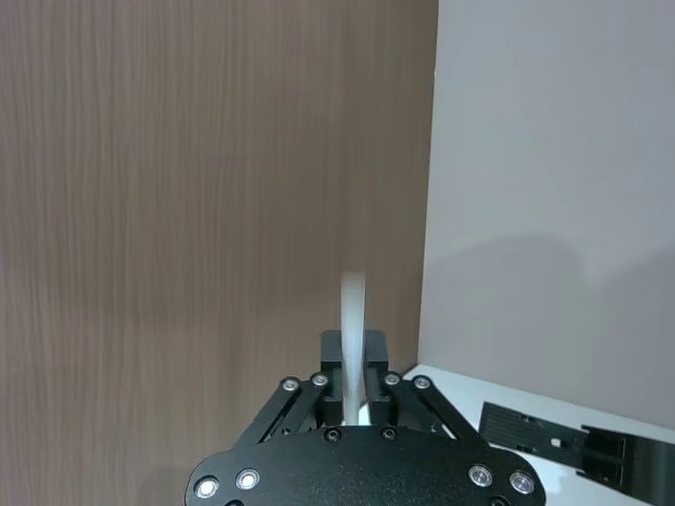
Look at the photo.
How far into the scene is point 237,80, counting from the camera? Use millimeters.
334 mm
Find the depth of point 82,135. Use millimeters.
243 mm
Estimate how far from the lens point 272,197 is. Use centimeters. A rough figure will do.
38 cm
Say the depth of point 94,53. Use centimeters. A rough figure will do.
24 cm
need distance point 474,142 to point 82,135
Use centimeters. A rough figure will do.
54 cm
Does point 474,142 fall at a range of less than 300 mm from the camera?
Nope
